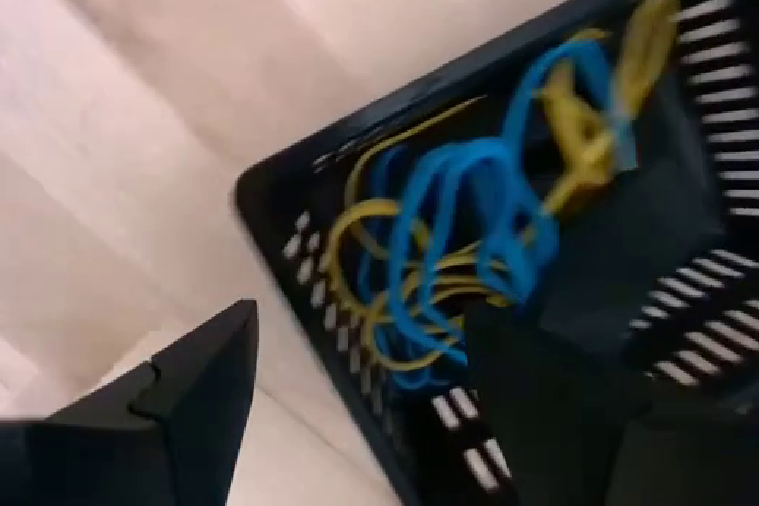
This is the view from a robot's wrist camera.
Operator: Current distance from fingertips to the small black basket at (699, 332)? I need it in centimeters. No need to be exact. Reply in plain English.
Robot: The straight-line distance between the gripper tips and the small black basket at (699, 332) is 11 cm.
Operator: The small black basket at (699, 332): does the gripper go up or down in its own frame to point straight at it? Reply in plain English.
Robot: In the gripper frame, pointing straight at the small black basket at (699, 332) requires the gripper to move down.
